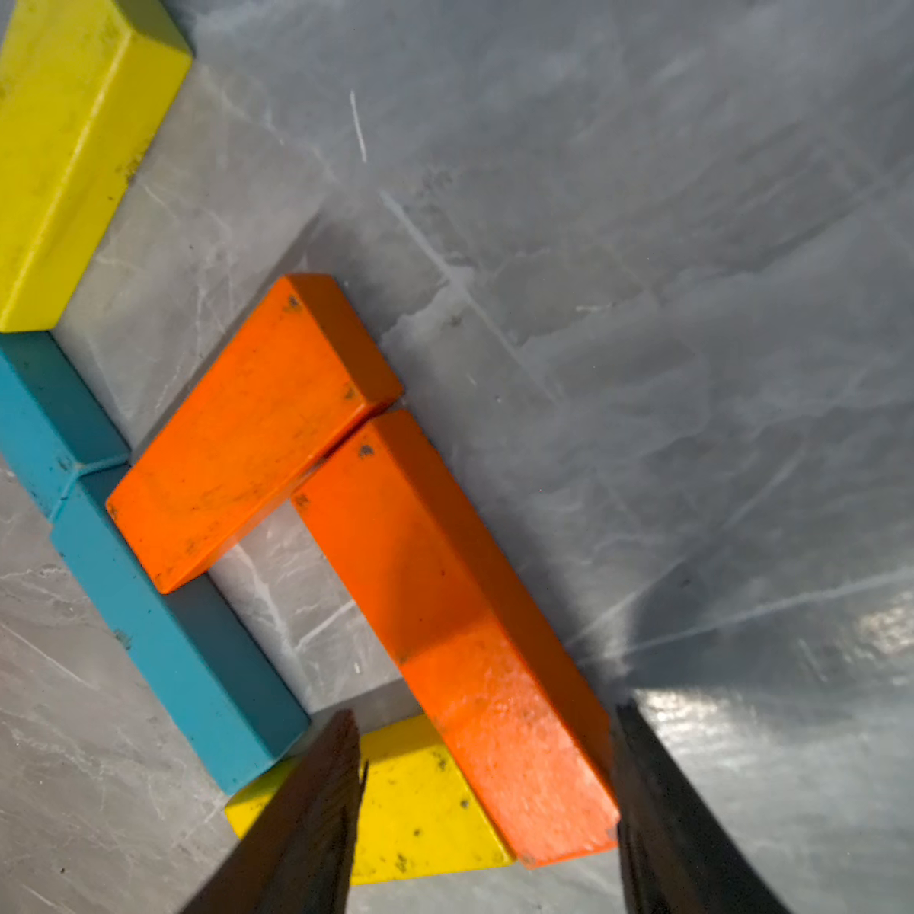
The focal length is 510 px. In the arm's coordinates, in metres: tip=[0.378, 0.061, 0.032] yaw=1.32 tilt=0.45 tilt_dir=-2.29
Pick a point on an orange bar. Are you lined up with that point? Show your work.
Orange bar: at (452, 634)
Spot straight below the gripper: (505, 711)
Offset right in the image: about -0.011 m
Offset up in the image: about 0.013 m
Image right, in the arm's axes = (cos(yaw), sin(yaw)) = (cos(1.32), sin(1.32)) = (0.248, 0.969)
Image up, in the arm's axes = (-sin(yaw), cos(yaw)) = (-0.969, 0.248)
Move = offset right * image right + offset up * image up = -0.011 * (0.248, 0.969) + 0.013 * (-0.969, 0.248) = (-0.015, -0.007) m
Target = tip + move = (0.378, 0.061) + (-0.015, -0.007) = (0.363, 0.054) m
Distance to move = sqrt((-0.015)^2 + (-0.007)^2) = 0.017 m
Lined up (within 0.02 m)? 0.017 < 0.02, so yes
